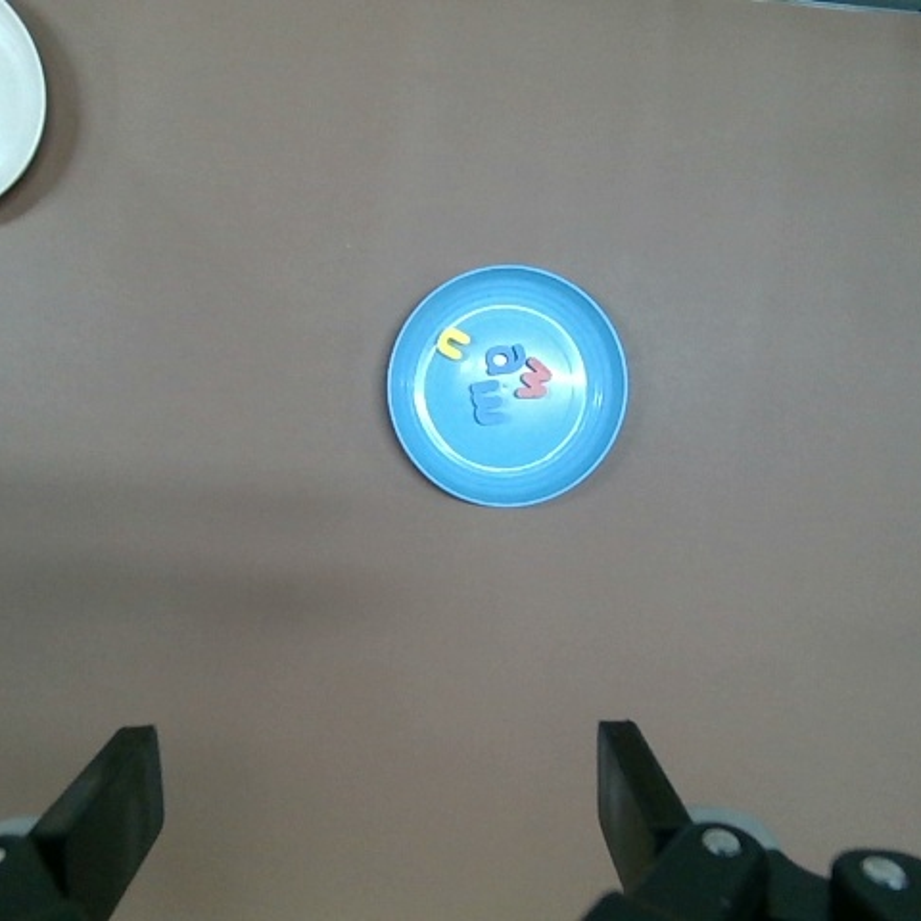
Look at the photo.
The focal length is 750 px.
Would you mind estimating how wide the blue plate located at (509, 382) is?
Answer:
Around 0.198 m.
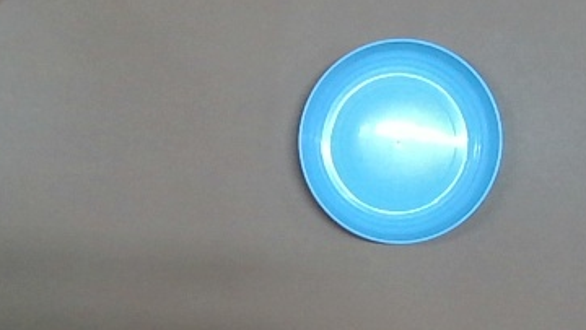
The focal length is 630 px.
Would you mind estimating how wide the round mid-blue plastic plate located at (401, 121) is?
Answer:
Around 0.198 m.
